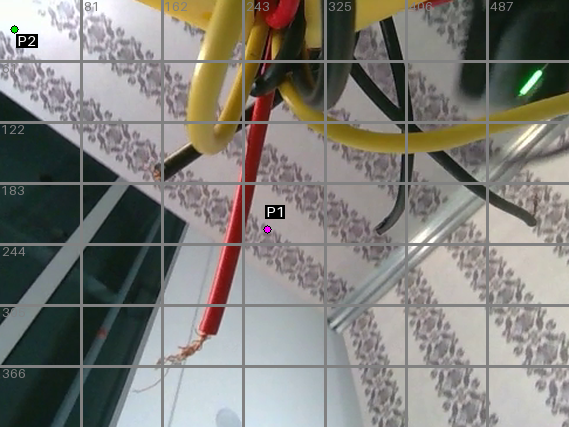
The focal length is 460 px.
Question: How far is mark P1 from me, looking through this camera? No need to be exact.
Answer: 0.9 m.

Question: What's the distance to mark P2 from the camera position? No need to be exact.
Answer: 0.7 m.

